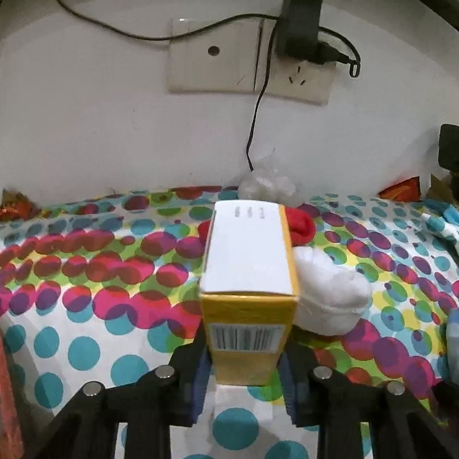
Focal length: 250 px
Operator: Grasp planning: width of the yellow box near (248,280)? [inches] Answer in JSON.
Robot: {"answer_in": 1.1}
